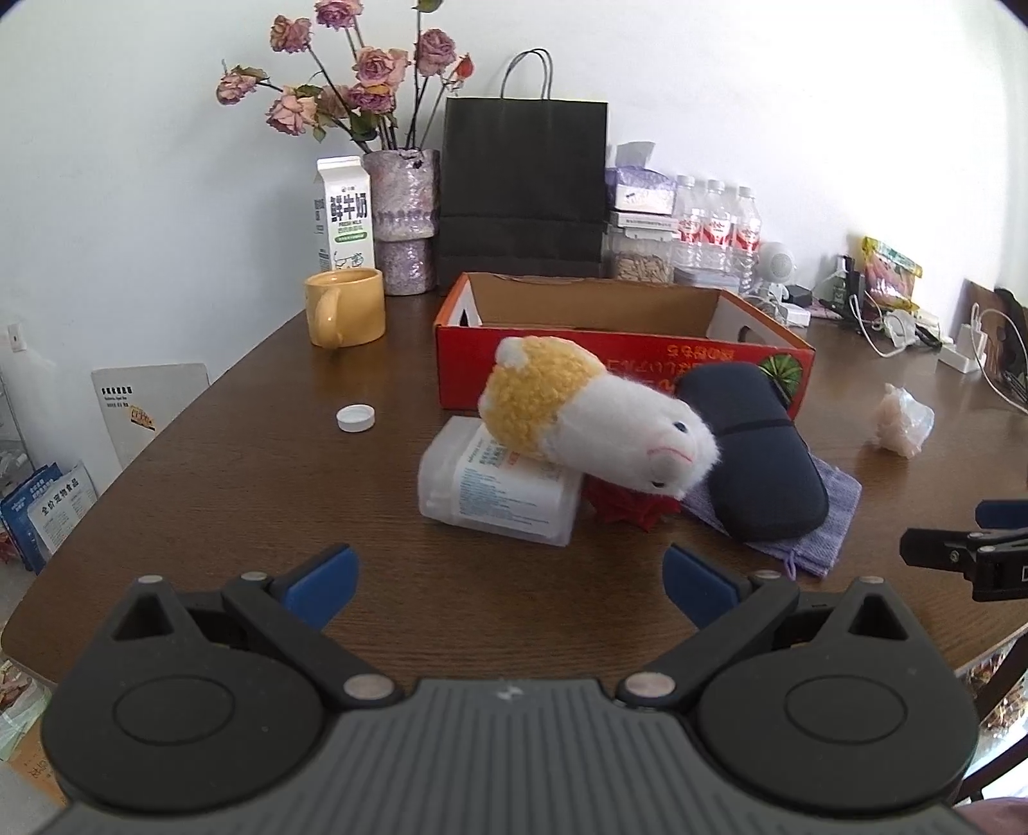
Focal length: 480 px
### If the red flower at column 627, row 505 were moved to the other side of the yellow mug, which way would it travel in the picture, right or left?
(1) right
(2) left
(2) left

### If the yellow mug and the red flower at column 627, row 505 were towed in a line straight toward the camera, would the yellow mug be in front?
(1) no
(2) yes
(1) no

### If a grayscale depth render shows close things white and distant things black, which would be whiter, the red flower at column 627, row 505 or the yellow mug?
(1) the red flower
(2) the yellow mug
(1) the red flower

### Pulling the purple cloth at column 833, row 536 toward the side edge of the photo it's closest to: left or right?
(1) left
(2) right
(2) right

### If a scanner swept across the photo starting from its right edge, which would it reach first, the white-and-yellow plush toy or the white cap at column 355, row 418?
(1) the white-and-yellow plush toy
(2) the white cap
(1) the white-and-yellow plush toy

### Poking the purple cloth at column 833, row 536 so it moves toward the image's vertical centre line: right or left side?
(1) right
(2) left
(1) right

